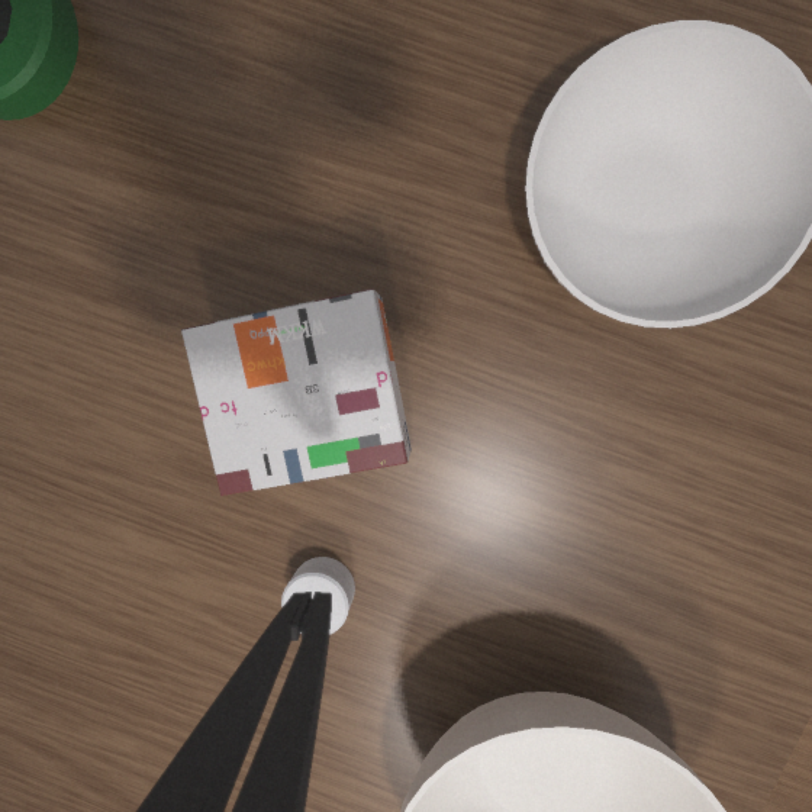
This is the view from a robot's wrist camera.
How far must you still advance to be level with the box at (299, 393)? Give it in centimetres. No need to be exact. 10 centimetres.
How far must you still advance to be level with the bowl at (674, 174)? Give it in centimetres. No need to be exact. 12 centimetres.
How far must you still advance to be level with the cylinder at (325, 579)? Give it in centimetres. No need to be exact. 11 centimetres.
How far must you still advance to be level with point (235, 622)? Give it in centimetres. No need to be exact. 13 centimetres.
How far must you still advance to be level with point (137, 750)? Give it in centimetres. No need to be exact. 14 centimetres.
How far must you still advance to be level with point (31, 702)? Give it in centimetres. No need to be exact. 14 centimetres.
